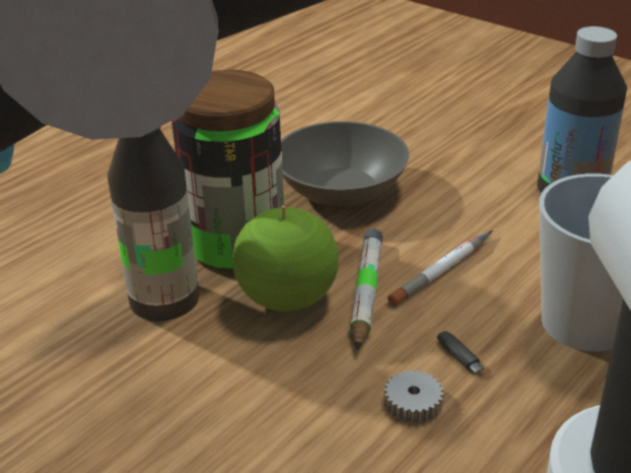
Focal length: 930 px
| the pen at (436, 269) z distance from camera (cm) | 70.8 |
| the bowl at (342, 162) distance from lens (cm) | 84.4 |
| farther from viewpoint the point at (595, 144) vs the bottle at (154, 227) | point at (595, 144) |
| depth reading for the point at (120, 148) (cm) | 61.4 |
| distance between the point at (522, 29) and the point at (595, 144) (cm) | 221.8 |
| the cup at (575, 268) distance from lens (cm) | 60.0 |
| the point at (522, 29) minus the point at (18, 189) depth (cm) | 203.2 |
| the point at (288, 198) vs the point at (555, 330) closest | point at (555, 330) |
